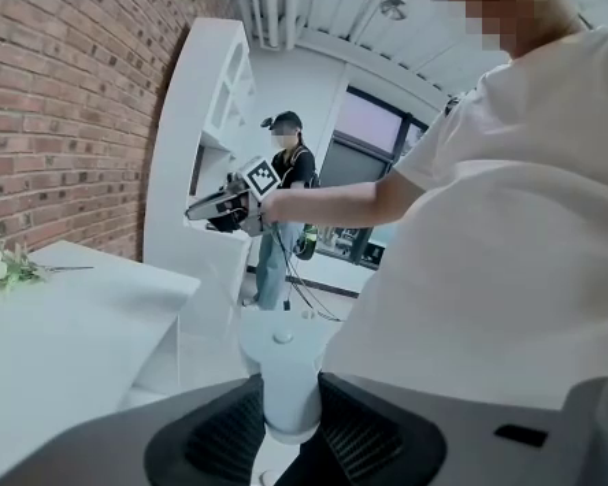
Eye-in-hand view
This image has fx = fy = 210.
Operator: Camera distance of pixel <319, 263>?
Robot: 263.6 cm
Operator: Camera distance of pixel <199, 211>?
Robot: 37.0 cm
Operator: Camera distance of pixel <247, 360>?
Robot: 10.7 cm
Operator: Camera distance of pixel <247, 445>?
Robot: 6.8 cm
